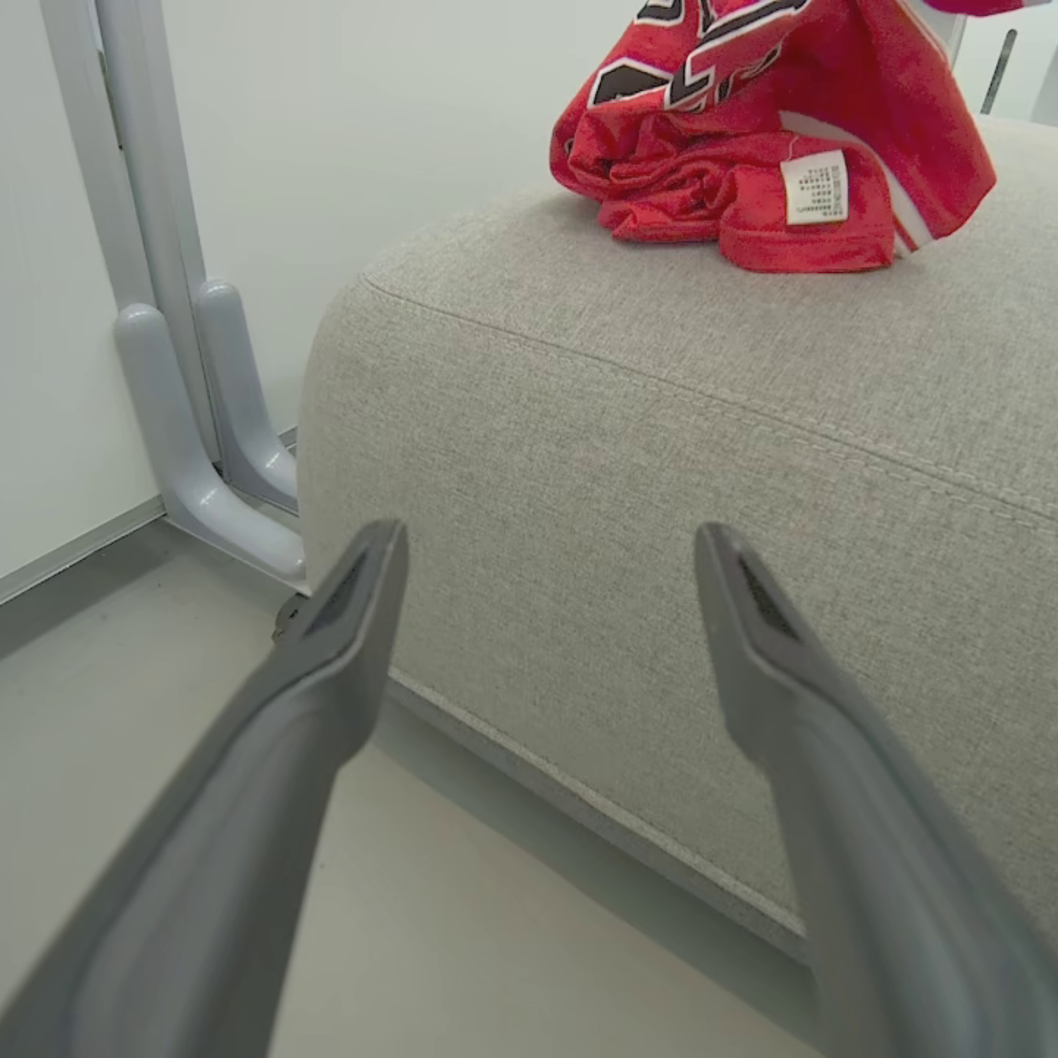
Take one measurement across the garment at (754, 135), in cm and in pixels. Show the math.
Physical size ≈ 17.8 cm
Endpoints: (553, 135), (977, 135)
Size in the image = 977 − 553 = 424 px
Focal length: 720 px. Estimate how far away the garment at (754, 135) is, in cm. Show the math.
Depth = focal length × physical size / size in the image = 720 × 17.8 / 424 = 30.2 cm
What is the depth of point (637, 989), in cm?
39.2
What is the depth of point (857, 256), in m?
0.299
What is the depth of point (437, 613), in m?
0.360
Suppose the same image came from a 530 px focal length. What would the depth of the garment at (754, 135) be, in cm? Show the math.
Depth = focal length × physical size / size in the image = 530 × 17.8 / 424 = 22.2 cm
